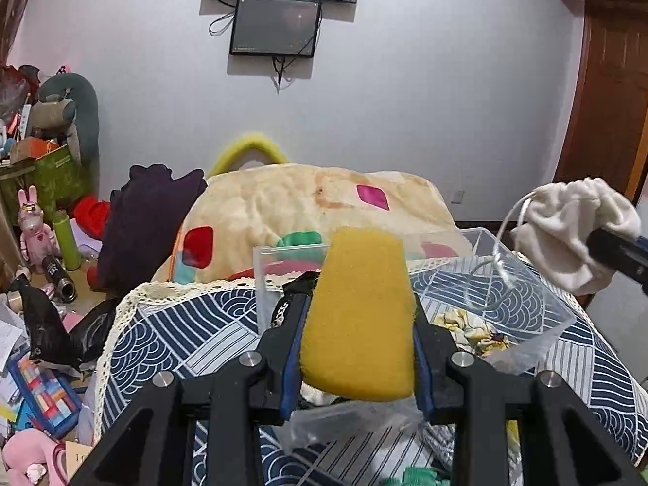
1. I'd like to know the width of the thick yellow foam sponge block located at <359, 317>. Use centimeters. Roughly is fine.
4 cm
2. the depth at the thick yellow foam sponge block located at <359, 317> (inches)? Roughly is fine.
4 in
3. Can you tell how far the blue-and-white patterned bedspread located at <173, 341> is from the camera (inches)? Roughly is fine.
9 in
